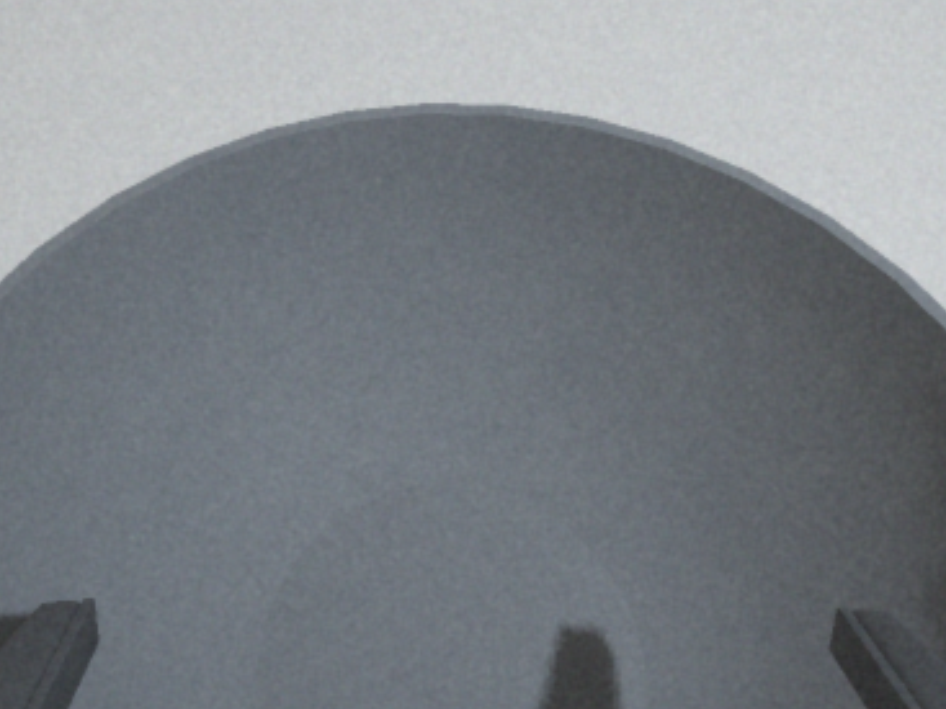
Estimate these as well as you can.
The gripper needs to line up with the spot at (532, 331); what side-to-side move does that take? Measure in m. Close to 0.020m right.
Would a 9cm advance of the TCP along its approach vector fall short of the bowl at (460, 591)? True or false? False.
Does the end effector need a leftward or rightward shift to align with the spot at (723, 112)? Going by the photo, right.
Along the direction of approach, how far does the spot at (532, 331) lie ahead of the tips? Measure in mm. The spot at (532, 331) is 84mm ahead.
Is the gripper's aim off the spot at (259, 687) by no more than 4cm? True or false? False.
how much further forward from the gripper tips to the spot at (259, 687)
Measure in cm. Around 4.0cm to go.
